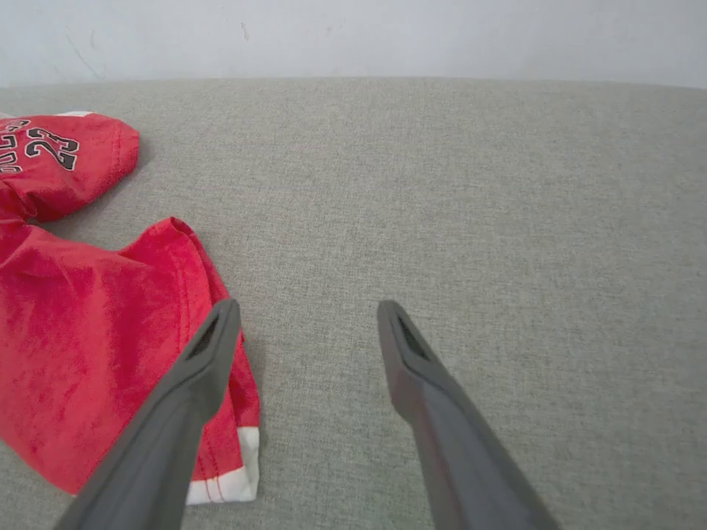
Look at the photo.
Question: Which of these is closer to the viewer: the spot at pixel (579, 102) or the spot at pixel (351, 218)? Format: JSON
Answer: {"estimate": "spot at pixel (351, 218)"}

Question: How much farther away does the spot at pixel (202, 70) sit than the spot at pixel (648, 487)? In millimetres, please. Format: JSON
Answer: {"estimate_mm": 337}

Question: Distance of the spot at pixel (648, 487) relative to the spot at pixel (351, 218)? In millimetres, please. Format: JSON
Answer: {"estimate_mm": 182}

